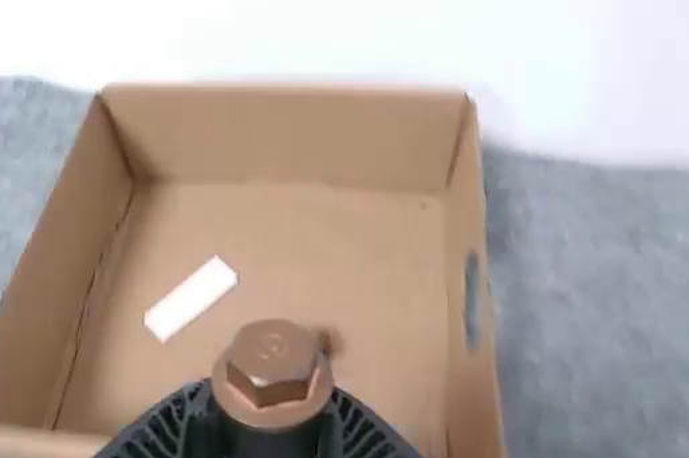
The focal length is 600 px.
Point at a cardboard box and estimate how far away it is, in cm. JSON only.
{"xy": [338, 196], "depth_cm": 35.0}
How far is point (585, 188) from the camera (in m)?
0.35
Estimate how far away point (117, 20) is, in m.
0.38
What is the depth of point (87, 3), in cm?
37.1
